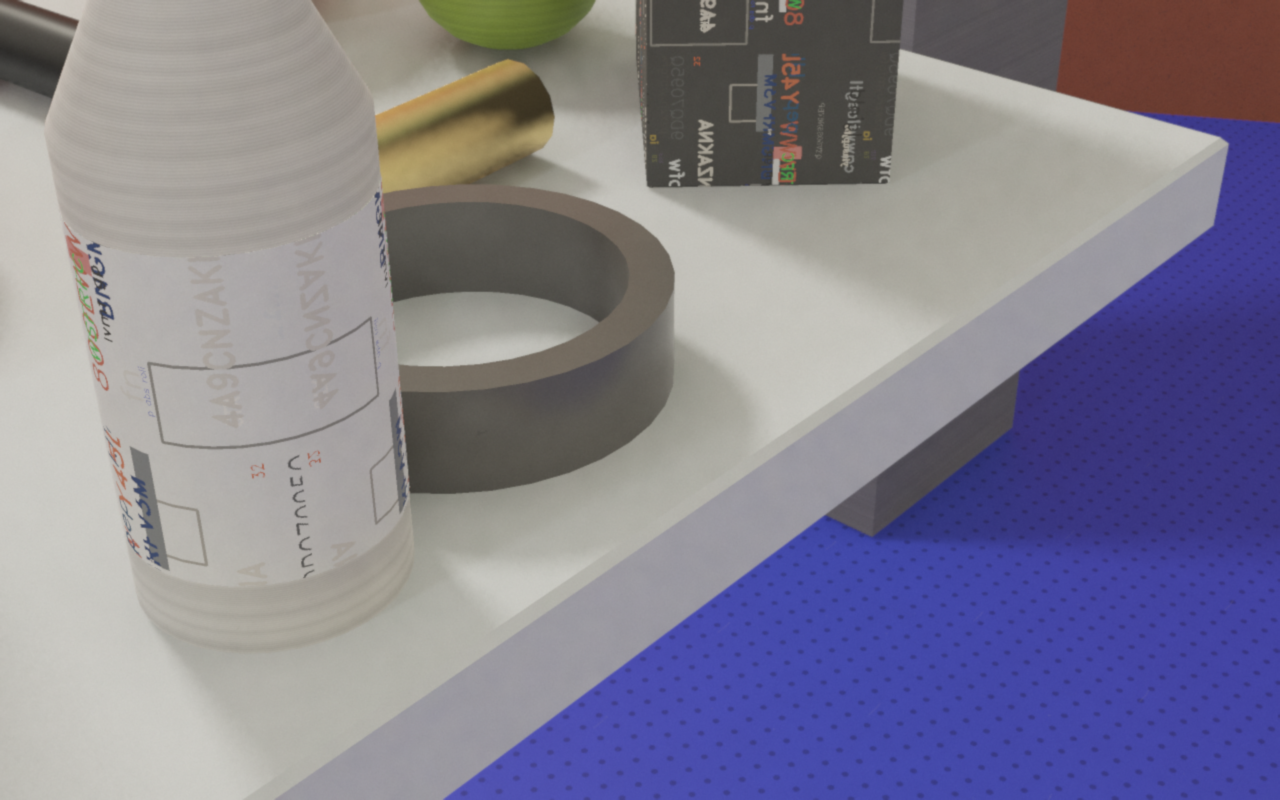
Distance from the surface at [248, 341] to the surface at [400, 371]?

0.070 m

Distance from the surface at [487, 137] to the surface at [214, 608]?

0.194 m

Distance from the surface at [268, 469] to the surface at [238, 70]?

0.067 m

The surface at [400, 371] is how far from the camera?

0.341 m

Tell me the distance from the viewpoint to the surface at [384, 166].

0.433 m

